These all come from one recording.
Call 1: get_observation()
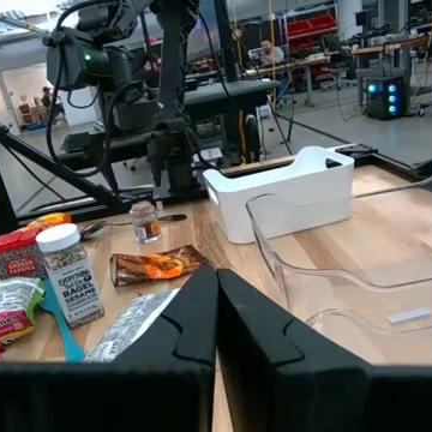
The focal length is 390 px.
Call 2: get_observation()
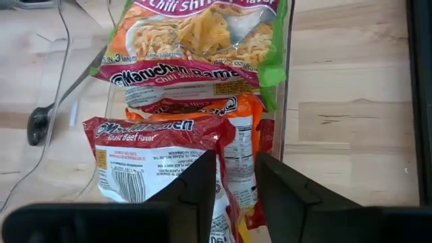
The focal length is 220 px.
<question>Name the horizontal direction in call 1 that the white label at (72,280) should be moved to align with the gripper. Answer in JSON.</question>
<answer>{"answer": "right"}</answer>
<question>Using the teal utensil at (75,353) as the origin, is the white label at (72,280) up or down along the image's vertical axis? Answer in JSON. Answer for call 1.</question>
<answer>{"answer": "up"}</answer>
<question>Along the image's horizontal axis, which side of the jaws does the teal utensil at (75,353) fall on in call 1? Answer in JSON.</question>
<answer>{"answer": "left"}</answer>
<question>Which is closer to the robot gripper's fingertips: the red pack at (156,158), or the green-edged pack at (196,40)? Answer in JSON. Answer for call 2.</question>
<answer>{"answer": "red pack"}</answer>
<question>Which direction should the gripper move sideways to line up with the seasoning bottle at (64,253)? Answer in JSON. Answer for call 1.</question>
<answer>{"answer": "left"}</answer>
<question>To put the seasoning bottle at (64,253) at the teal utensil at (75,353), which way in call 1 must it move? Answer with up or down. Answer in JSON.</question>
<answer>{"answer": "down"}</answer>
